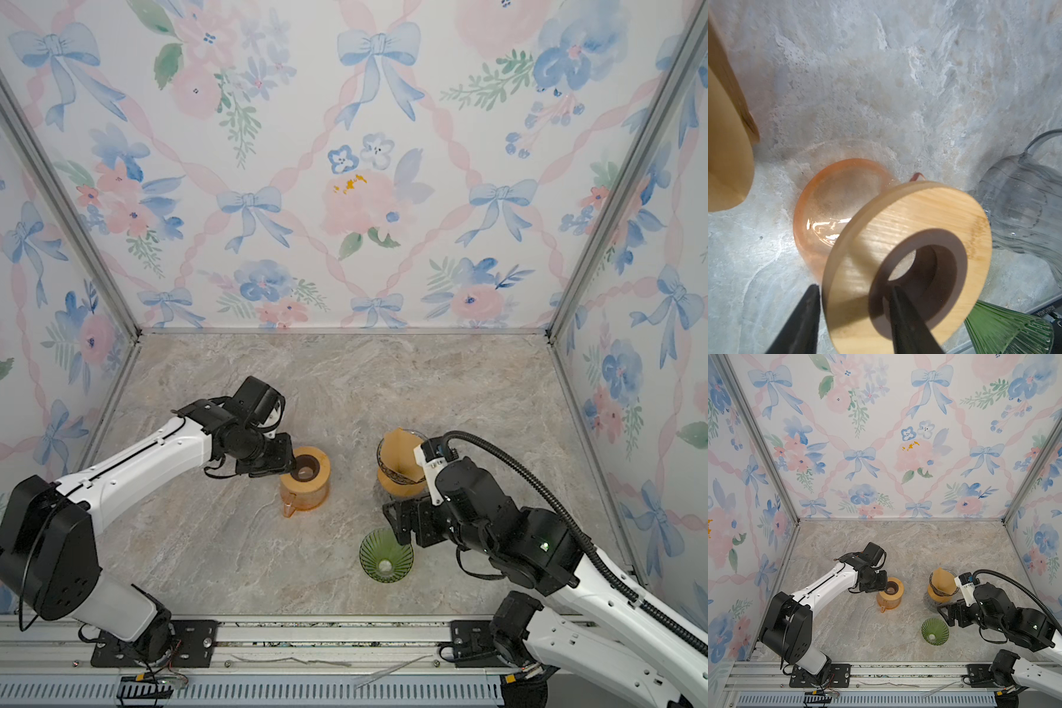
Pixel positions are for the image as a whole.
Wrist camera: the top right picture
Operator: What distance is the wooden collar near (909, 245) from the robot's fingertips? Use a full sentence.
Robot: The separation between the fingertips and the wooden collar near (909, 245) measures 3.4 centimeters.
